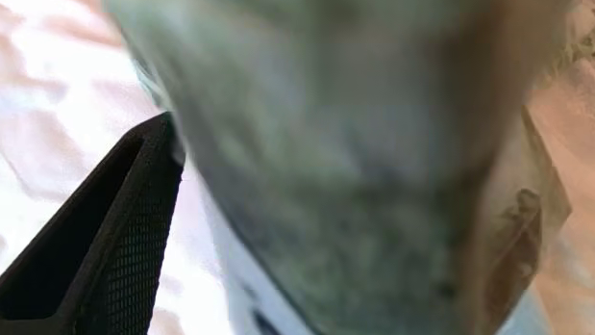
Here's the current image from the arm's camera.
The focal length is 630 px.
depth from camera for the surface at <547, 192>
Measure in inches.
12 in
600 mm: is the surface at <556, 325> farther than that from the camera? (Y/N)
N
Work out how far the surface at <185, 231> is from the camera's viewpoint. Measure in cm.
32 cm
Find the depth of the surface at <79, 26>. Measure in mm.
387 mm
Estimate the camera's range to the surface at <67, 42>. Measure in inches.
15 in
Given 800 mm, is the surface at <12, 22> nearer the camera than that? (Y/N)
Y
